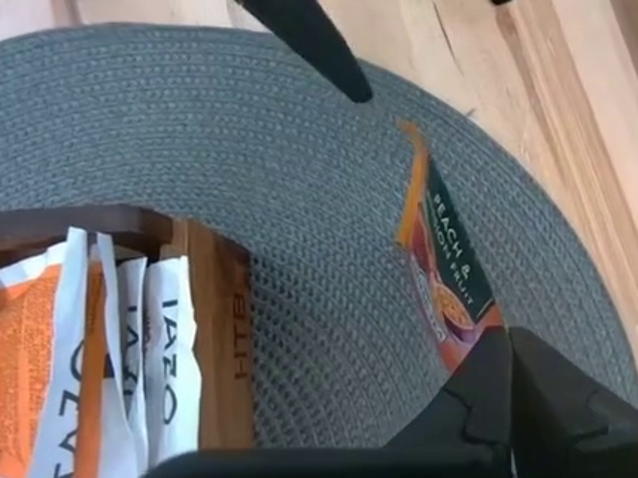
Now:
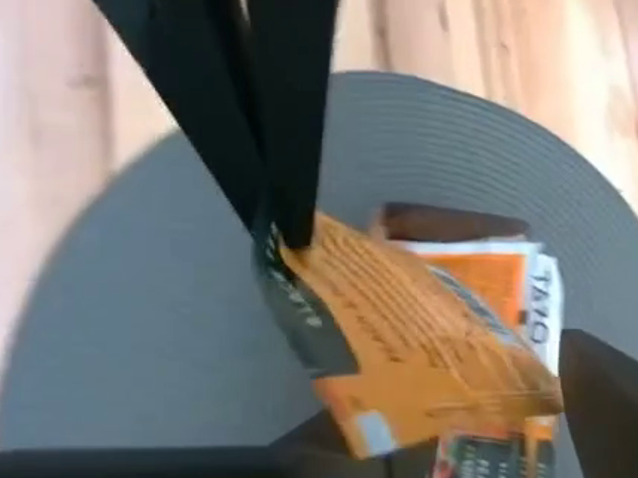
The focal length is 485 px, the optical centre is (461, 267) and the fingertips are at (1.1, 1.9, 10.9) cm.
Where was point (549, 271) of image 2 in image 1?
[178, 286]
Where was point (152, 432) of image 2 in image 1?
out of view
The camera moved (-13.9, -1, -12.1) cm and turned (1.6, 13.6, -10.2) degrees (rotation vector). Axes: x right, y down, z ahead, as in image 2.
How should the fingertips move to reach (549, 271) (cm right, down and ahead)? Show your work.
In image 1: (178, 286)
Lens distortion: small
Without the rotation = (178, 286) rotated by (-1.6, -13.6, 10.2) degrees = (-4, 233)
Shift in x = -4 − 549 = -553 px
Pixels from centre = -4 − 461 = -465 px
Depth = (focal length × move right − pixels from centre × move ahead) ÷ shift = (485 × (-13.9) − (-465) × (-12.1)) ÷ (-553) = (-6741.5 − 5626.5) ÷ (-553) = -12368 ÷ (-553) = 22.4 cm
Right of the camera = (x − centre x) × depth ÷ focal length = (549 − 461) × 22.4 ÷ 485 = 4.1 cm
Down from the camera = (y − centre y) × depth ÷ focal length = (271 − 267) × 22.4 ÷ 485 = 0.2 cm
From the fingertips = (right, down, depth) − fingertips = (4.1, 0.2, 22.4) − (1.1, 1.9, 10.9) = (3.0, -1.7, 11.5) cm
Would closing now pinch that exact spot? no
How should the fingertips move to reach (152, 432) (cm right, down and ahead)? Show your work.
In image 1: out of view, so can't triangulate
Depth by eye ≈ 22.2 cm
Right of the camera ≈ -14.3 cm
Down from the camera ≈ 7.7 cm
From the fingertips = (right, down, depth) − fingertips = (-14.3, 7.7, 22.2) − (1.1, 1.9, 10.9) = (-15.4, 5.8, 11.3) cm
Would closing now pinch that exact spot? no
